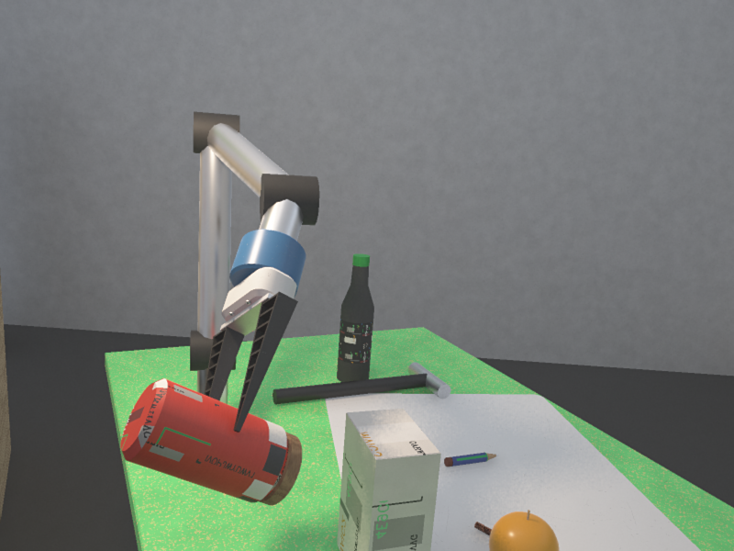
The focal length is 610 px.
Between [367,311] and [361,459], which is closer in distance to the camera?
[361,459]

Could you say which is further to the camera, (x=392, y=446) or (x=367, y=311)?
(x=367, y=311)

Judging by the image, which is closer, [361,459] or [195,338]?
[361,459]

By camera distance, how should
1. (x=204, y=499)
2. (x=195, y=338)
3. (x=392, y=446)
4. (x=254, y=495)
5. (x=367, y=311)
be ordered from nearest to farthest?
1. (x=254, y=495)
2. (x=392, y=446)
3. (x=204, y=499)
4. (x=195, y=338)
5. (x=367, y=311)

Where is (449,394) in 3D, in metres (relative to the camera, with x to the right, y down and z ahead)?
(0.144, 0.208, 1.072)

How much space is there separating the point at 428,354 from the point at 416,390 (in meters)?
0.199

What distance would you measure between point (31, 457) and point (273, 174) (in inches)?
80.13

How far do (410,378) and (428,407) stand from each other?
0.074 metres

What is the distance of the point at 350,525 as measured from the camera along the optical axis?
0.618m

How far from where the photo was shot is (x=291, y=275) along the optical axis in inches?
23.93

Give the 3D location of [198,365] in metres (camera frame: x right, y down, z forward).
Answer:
(-0.225, 0.121, 0.819)

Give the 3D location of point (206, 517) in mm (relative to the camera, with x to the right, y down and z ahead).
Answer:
(-182, 275, 697)

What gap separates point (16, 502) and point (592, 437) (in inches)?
71.78

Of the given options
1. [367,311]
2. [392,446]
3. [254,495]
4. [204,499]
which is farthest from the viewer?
[367,311]

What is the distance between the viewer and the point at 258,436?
0.519m

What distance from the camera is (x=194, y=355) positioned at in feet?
2.662

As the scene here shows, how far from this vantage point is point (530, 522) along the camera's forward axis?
0.623 meters

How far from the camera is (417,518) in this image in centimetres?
57.4

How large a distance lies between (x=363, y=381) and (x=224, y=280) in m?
0.342

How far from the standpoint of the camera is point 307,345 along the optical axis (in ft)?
4.224

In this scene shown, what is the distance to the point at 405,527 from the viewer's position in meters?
0.572

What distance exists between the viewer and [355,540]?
60.3cm

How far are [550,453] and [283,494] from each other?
51.4 centimetres
